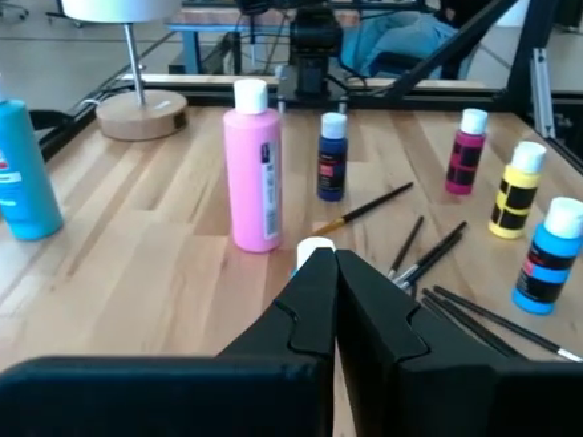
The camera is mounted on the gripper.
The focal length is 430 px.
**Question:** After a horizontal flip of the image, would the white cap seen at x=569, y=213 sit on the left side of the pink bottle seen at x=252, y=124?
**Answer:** yes

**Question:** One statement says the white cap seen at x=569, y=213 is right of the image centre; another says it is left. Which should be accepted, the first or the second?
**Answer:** the first

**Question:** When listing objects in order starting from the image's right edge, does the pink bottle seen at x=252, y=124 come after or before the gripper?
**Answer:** after

